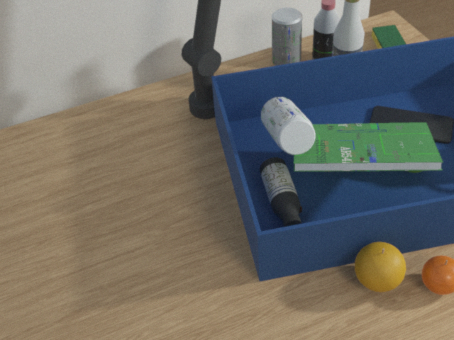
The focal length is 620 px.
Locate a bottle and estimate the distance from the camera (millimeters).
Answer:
(324, 30), 1321 millimeters

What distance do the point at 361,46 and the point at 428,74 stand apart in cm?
16.5

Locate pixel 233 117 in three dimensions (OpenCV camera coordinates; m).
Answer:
(0.014, -0.107, 1.270)

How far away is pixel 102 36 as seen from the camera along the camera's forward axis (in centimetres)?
139.4

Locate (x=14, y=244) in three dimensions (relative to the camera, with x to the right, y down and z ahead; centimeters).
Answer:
(-37.3, 13.1, 108.7)

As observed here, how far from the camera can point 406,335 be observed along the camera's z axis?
36.30 inches

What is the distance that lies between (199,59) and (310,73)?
22.3 centimetres

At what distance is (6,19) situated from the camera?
1.278 metres

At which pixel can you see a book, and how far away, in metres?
(370, 148), 1.049 metres

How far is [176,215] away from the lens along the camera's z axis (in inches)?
43.77

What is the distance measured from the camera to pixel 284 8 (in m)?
1.345

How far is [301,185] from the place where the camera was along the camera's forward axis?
114.0 cm

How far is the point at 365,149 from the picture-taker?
1.045 metres

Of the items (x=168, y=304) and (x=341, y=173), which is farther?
(x=341, y=173)

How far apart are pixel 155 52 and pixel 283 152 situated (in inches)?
18.27

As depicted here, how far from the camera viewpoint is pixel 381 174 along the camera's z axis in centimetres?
114.7

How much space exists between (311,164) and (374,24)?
2.067 feet

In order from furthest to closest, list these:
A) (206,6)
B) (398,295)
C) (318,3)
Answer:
(318,3) > (206,6) > (398,295)
